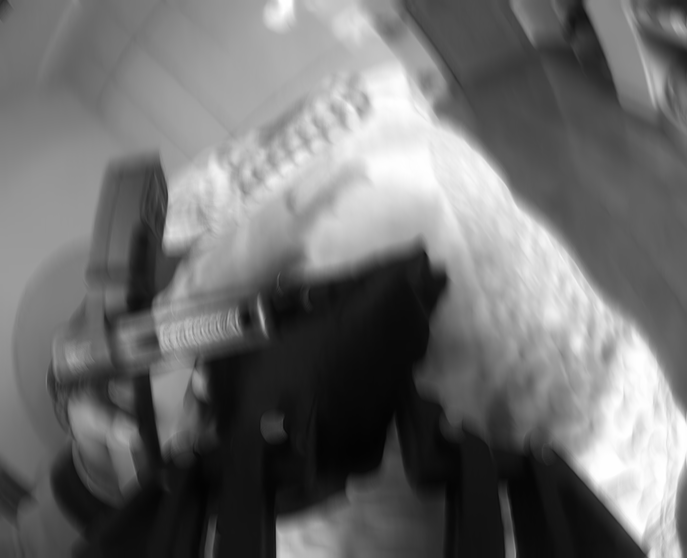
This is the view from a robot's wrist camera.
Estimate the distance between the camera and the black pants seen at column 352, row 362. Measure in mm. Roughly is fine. Close to 100 mm.
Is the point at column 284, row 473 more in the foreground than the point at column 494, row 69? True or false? true
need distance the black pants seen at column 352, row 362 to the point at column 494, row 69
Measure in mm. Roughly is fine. 2861 mm or so.
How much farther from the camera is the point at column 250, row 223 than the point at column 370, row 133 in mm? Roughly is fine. 103 mm behind.
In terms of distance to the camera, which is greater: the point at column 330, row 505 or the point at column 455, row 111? I'd go with the point at column 455, row 111.
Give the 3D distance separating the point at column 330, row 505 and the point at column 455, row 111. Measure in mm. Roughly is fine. Best guess: 2155 mm.
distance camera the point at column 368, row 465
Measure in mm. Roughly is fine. Close to 98 mm.
